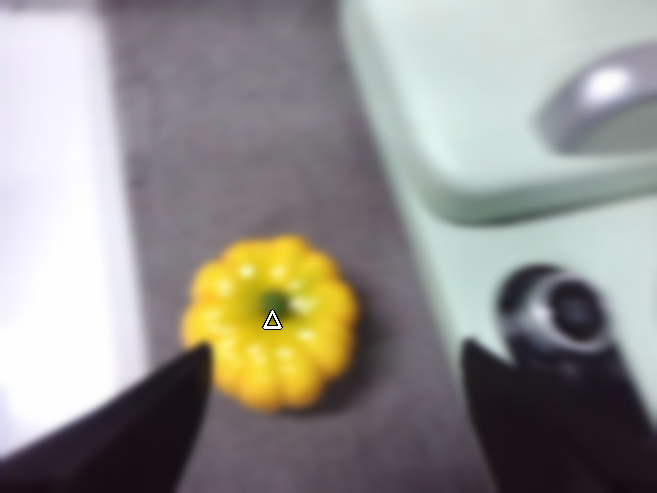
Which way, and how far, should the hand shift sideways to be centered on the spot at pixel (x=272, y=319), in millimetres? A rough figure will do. left by 29
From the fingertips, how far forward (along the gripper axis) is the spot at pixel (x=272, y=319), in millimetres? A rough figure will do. 76
